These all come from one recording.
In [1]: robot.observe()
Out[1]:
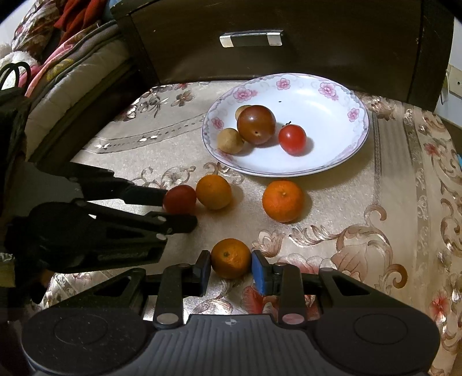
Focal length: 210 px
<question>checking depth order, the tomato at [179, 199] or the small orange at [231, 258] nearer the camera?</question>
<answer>The small orange</answer>
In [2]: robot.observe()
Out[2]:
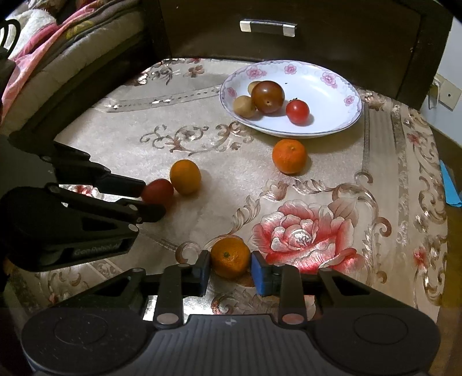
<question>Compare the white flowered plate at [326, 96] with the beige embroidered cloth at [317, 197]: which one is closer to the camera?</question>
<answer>The beige embroidered cloth</answer>
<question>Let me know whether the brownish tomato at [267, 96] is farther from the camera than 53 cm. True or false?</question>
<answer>False</answer>
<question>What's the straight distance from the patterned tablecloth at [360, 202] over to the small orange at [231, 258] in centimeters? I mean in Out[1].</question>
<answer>Roughly 12.6 cm</answer>
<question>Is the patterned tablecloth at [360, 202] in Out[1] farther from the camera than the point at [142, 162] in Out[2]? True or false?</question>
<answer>False</answer>
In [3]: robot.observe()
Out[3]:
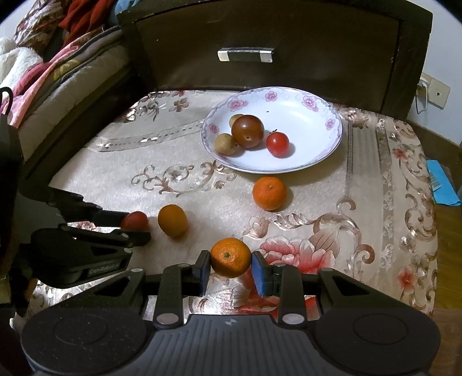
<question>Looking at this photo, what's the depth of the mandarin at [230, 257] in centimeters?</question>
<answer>Roughly 13.2 cm</answer>
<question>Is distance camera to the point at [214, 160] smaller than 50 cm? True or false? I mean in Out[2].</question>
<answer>True</answer>
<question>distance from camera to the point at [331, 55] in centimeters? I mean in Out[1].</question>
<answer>Roughly 20.9 cm</answer>
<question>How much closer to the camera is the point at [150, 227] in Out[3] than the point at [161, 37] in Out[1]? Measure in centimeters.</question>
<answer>4.0 cm</answer>
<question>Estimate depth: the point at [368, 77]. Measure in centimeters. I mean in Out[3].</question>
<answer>Roughly 22.5 cm</answer>
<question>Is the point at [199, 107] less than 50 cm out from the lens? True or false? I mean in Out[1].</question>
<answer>True</answer>
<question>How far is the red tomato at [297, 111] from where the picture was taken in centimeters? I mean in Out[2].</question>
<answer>Roughly 22.0 cm</answer>
